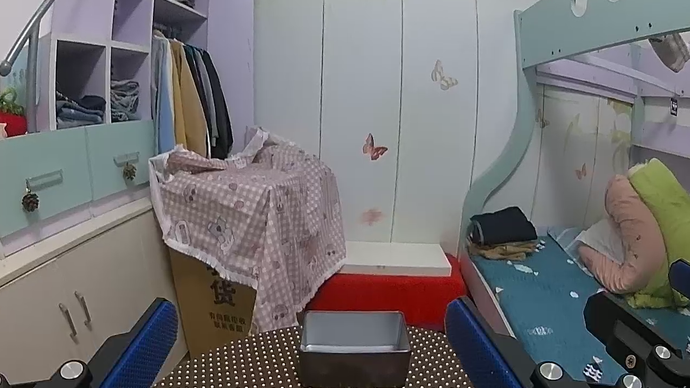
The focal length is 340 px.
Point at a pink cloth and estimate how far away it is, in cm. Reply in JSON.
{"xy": [259, 214], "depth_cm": 102.1}
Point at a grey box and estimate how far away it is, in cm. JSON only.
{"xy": [365, 361], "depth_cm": 38.7}
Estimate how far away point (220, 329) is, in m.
1.227
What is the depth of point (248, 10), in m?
1.531
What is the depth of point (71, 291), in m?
0.713
